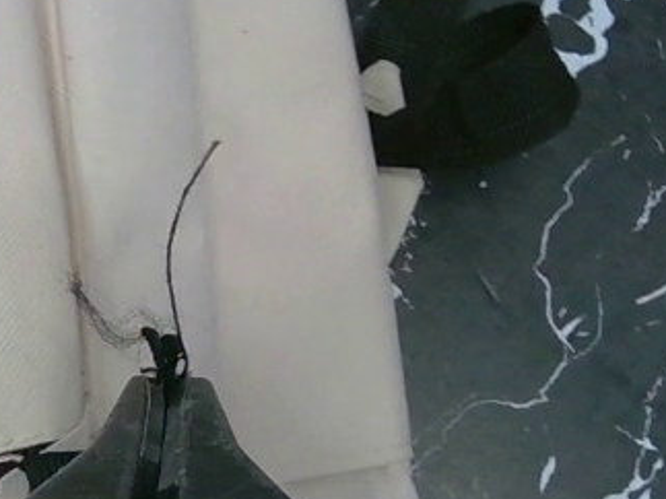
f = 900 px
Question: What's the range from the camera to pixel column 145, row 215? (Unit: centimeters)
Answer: Roughly 19 centimeters

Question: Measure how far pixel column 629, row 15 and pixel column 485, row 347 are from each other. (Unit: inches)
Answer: Roughly 4 inches

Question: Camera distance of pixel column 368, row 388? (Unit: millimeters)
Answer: Roughly 203 millimeters

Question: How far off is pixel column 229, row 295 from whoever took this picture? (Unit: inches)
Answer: Roughly 8 inches

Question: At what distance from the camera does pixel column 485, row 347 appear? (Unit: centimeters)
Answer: Roughly 27 centimeters

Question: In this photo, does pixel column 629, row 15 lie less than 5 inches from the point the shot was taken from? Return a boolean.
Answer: False

